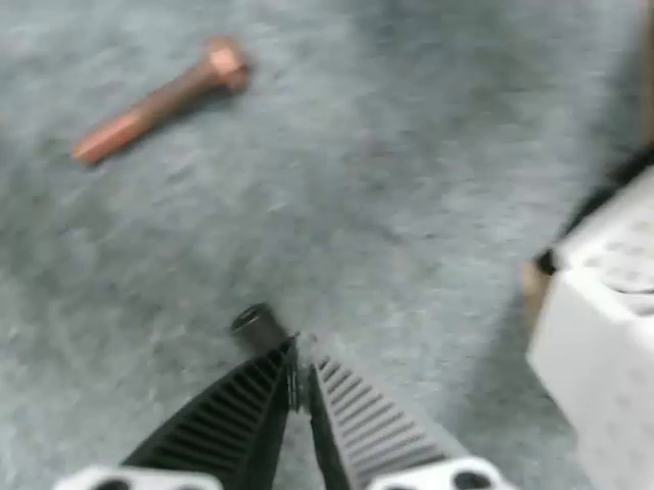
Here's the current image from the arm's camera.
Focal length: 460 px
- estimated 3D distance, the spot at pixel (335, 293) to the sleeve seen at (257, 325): 3.8 cm.
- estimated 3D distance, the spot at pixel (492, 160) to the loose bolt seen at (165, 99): 12.6 cm.
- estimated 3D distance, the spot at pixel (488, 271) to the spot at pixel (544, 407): 8.1 cm.
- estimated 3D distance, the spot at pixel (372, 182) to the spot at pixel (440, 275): 5.1 cm.
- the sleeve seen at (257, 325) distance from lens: 20.8 cm.
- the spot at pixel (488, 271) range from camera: 19.6 cm.
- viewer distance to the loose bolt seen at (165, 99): 17.2 cm.
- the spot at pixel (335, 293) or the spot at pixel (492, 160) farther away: The spot at pixel (335, 293).
